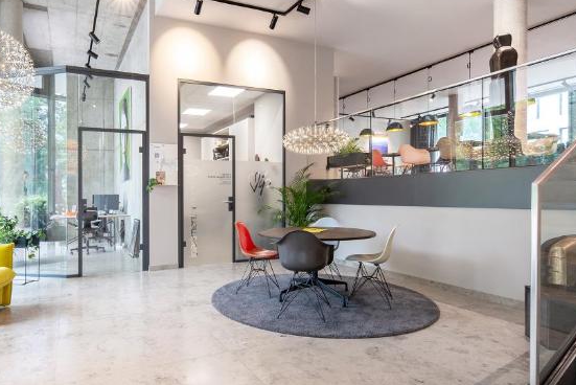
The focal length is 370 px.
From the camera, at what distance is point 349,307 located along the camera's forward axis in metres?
4.40

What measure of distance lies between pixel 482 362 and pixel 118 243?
612 cm

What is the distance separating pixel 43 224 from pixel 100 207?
96cm

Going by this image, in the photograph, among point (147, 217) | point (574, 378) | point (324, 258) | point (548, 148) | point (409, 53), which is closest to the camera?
point (574, 378)

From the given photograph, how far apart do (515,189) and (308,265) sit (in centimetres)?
270

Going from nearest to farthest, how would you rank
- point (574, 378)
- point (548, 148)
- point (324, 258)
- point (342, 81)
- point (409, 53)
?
1. point (574, 378)
2. point (324, 258)
3. point (548, 148)
4. point (409, 53)
5. point (342, 81)

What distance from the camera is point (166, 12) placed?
6084mm

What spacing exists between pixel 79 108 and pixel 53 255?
2.55m

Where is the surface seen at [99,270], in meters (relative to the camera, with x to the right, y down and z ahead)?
(-3.28, 1.33, 5.88)

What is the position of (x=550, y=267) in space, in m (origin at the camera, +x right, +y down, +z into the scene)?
(1.41, 0.42, 2.39)

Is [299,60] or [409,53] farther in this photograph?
[409,53]

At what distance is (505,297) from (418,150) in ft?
7.50

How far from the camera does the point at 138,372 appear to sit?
8.38ft

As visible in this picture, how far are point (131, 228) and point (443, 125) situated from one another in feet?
17.7

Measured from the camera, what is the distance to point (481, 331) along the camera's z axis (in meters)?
3.94

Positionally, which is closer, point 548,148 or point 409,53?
point 548,148

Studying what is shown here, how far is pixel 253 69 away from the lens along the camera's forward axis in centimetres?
723

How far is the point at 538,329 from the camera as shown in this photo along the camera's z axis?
7.53ft

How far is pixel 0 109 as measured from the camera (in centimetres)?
475

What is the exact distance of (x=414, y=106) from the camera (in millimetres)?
5917

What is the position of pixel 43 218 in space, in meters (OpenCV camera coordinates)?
(-4.06, 0.42, 5.46)

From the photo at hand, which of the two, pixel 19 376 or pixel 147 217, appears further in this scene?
pixel 147 217

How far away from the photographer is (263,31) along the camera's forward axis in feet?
23.8
